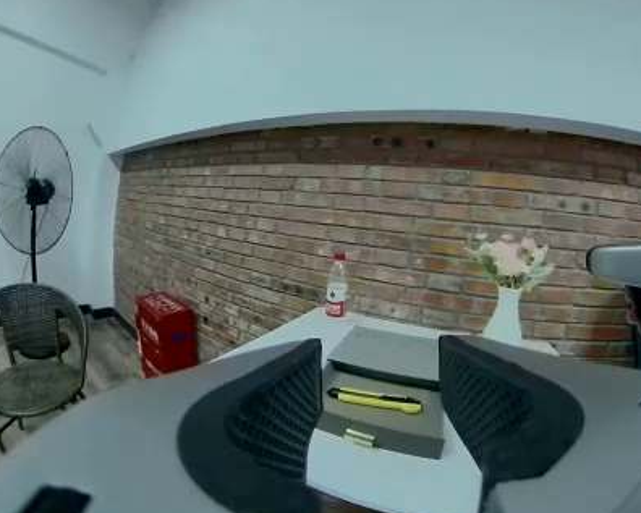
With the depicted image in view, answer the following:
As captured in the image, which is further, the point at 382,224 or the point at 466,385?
the point at 382,224

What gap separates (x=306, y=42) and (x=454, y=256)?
3.132 feet

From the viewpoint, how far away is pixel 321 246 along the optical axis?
0.90 m

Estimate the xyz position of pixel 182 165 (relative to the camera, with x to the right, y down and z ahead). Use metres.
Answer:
(-0.828, -0.499, 1.334)

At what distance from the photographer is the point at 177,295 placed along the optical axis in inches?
54.48

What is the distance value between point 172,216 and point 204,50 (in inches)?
37.05

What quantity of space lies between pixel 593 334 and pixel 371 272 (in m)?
0.78

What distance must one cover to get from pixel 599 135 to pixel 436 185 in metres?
0.56

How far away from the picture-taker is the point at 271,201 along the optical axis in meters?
1.01

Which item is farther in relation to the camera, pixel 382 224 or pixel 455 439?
pixel 382 224

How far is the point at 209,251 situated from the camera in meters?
1.21

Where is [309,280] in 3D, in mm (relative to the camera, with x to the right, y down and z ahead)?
(-40, 91, 934)

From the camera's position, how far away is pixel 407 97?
0.58 m

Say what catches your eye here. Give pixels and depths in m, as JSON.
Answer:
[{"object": "knife", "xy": [376, 400], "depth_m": 0.396}]

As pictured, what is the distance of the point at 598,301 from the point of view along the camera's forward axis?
0.45m

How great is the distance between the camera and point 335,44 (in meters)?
0.68

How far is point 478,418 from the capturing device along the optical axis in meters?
0.07

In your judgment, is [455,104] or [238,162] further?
[238,162]
